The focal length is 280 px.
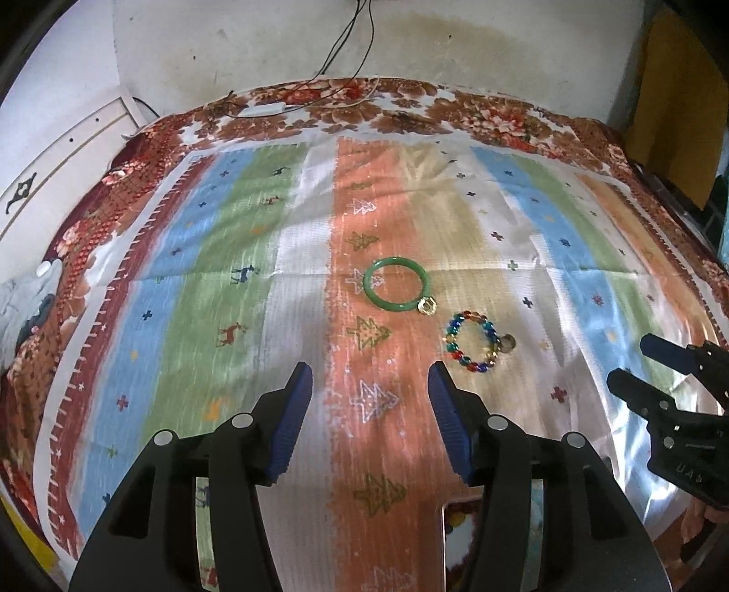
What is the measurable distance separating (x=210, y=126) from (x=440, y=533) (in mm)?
1008

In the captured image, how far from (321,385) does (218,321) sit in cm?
13.8

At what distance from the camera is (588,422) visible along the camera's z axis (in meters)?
0.20

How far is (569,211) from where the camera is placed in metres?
0.45

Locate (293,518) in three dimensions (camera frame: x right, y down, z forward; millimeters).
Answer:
(-59, 168, 162)

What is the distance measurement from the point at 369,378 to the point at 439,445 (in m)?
0.09

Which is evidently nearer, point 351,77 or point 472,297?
point 472,297

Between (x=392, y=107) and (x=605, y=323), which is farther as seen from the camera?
(x=392, y=107)

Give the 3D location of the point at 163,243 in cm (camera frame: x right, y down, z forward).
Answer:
(-32.5, -9.0, 34.8)

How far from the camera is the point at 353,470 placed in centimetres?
19.4

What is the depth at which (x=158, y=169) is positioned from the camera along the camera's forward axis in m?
0.50

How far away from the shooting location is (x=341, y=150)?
50.9 cm

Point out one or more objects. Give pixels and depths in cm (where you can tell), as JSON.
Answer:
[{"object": "small gold ring", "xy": [427, 305]}, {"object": "white headboard", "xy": [69, 150]}, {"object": "green bangle", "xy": [392, 306]}, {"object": "silver ring", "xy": [507, 343]}, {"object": "multicoloured bead bracelet", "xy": [474, 366]}, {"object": "metal tin", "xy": [444, 524], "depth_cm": 16.4}]

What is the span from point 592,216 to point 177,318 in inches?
30.23

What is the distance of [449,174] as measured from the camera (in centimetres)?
47.5

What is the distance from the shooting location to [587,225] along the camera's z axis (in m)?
0.42

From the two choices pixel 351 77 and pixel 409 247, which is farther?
pixel 351 77

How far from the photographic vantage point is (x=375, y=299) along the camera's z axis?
0.30 meters
